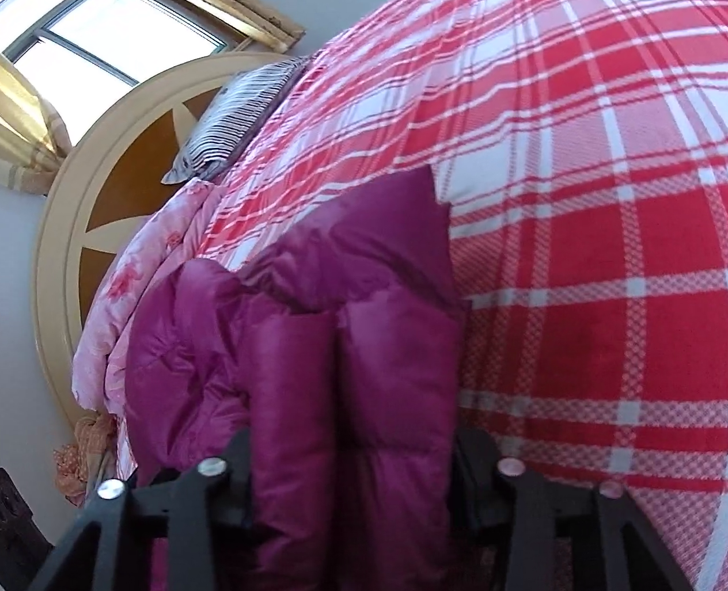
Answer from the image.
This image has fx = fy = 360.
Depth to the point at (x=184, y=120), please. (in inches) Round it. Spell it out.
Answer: Forty-three inches
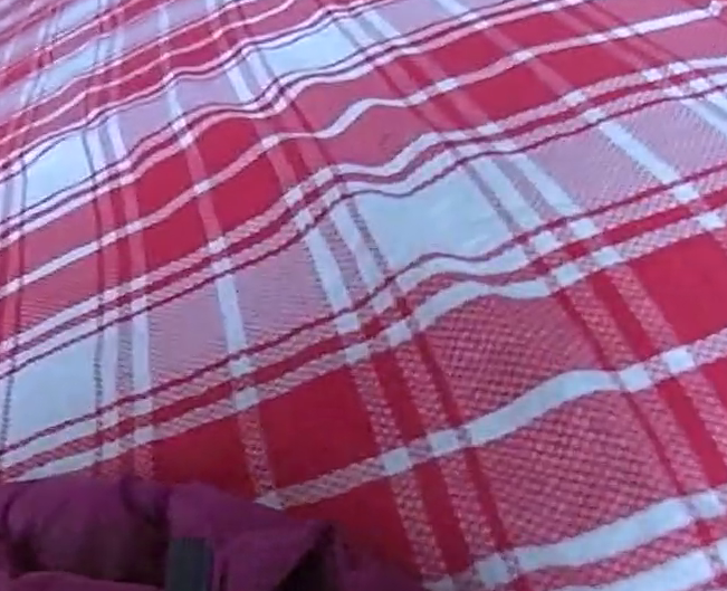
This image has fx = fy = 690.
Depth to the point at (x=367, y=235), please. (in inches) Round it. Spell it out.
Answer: Ten inches
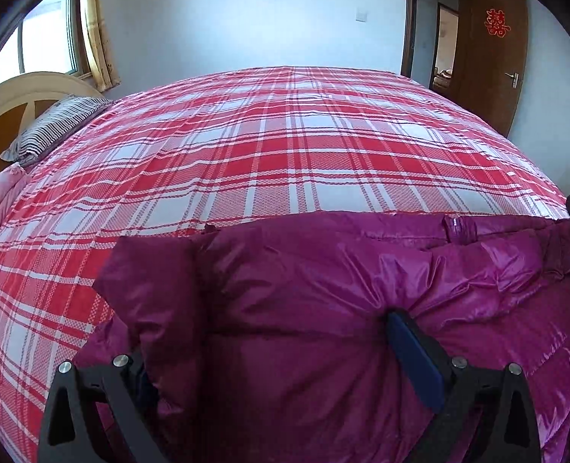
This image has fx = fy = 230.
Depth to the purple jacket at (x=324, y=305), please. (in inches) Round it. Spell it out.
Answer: Five inches
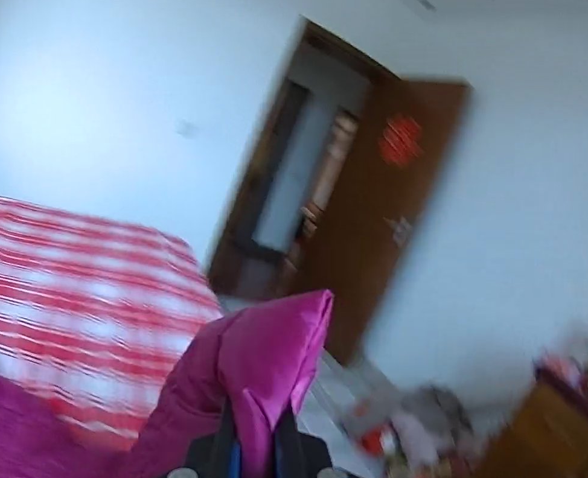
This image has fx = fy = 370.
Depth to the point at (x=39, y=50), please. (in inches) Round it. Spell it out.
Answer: Sixty-three inches
